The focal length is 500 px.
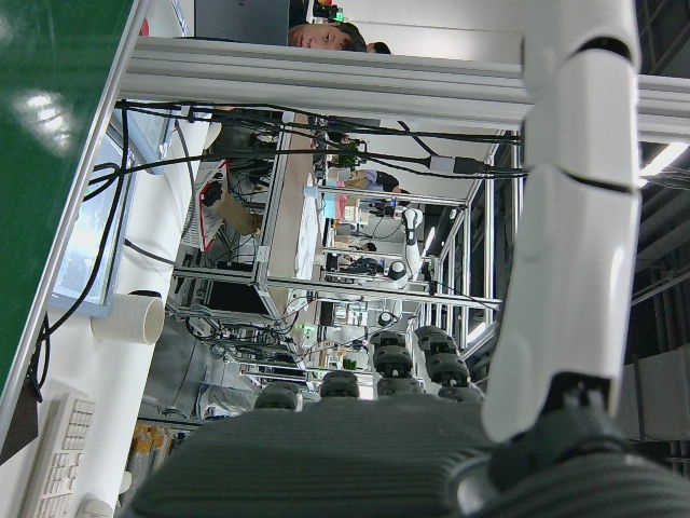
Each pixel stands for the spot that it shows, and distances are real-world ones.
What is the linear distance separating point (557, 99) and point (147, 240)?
1038mm

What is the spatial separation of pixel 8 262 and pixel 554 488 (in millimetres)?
271

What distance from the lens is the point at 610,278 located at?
2.71 inches

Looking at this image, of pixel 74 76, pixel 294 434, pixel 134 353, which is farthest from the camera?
pixel 134 353

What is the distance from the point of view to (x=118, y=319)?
845mm

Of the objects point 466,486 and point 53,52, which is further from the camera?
point 53,52

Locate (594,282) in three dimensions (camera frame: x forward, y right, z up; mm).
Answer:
(69, 34, -3)

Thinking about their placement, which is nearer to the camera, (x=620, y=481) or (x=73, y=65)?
(x=620, y=481)

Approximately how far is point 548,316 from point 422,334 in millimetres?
156

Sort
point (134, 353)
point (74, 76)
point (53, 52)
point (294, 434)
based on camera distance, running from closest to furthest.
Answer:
point (294, 434) → point (53, 52) → point (74, 76) → point (134, 353)

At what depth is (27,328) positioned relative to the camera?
0.27 metres

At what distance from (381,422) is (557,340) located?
0.128ft

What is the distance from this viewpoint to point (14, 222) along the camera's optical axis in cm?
25.1

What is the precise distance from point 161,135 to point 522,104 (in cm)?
59.5

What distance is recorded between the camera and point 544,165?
77 millimetres

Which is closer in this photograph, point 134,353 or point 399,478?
point 399,478

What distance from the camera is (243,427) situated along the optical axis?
0.09 meters

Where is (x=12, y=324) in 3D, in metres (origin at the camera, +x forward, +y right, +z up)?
(0.257, -0.172, -0.032)

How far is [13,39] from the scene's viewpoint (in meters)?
0.23

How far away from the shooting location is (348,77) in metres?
0.48

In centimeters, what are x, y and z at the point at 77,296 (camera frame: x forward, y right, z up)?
(73.7, -39.8, -4.9)

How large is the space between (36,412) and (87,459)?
0.28 metres

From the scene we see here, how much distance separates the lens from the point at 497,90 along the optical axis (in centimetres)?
47.7
